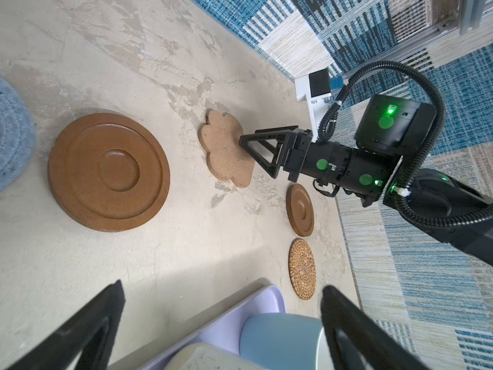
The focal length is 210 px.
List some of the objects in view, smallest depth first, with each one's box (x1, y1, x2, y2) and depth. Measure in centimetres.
brown wooden round coaster: [48, 113, 170, 231], 19.8 cm
light blue cup: [240, 313, 333, 370], 23.1 cm
lavender plastic tray: [137, 285, 286, 370], 25.3 cm
flower-shaped cork coaster: [199, 110, 255, 187], 32.2 cm
woven round coaster: [289, 238, 316, 300], 41.7 cm
brown wooden round coaster: [286, 183, 314, 236], 46.2 cm

